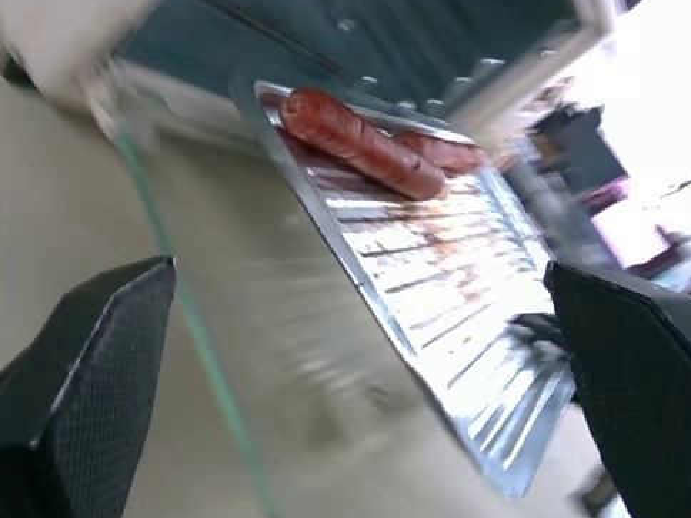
- Need the closer of point (42,333) and point (419,266) to the camera.
- point (42,333)
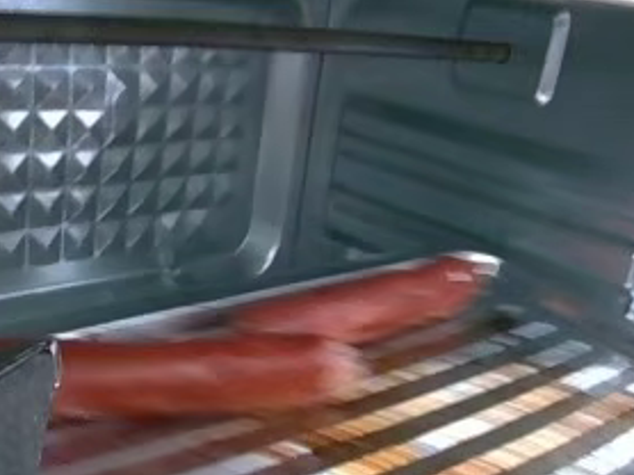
- Need the closer of point (258,403) and point (160,99) to the camera.
- point (258,403)
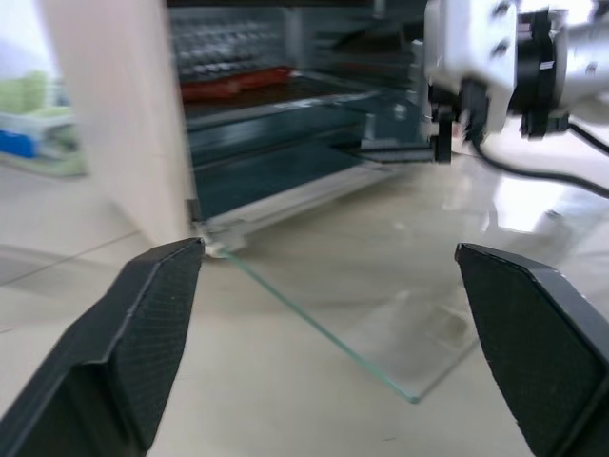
- Need the closer of point (24,92) and point (135,237) to the camera.
- point (135,237)
